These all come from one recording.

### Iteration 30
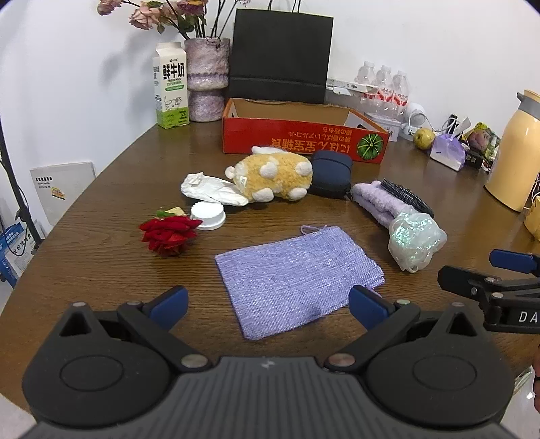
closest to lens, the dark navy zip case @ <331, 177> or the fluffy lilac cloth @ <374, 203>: the fluffy lilac cloth
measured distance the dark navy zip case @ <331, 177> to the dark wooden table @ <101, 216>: 32.1 cm

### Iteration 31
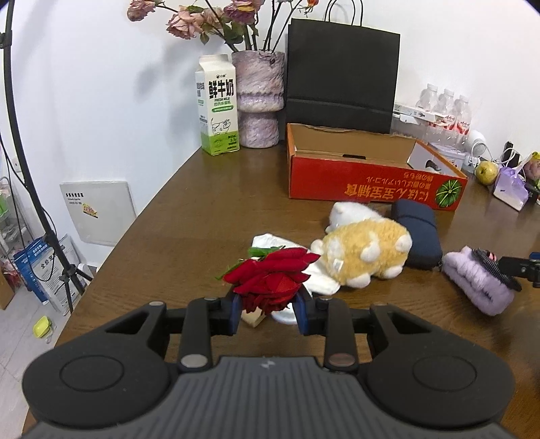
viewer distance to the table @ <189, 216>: 35.2 cm
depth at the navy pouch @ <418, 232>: 27.8 cm
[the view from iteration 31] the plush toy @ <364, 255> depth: 20.7 cm
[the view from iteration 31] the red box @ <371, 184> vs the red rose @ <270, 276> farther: the red box
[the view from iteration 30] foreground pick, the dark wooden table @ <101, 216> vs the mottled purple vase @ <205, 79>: the dark wooden table
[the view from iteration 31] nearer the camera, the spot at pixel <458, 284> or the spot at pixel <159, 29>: the spot at pixel <458, 284>
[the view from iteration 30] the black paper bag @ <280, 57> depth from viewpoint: 54.0 cm
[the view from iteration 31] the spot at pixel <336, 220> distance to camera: 29.4 cm
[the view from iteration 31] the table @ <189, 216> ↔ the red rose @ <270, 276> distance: 25.6 cm
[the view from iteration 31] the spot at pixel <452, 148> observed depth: 54.5 cm
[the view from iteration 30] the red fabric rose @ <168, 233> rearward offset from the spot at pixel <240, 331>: 2.9 cm
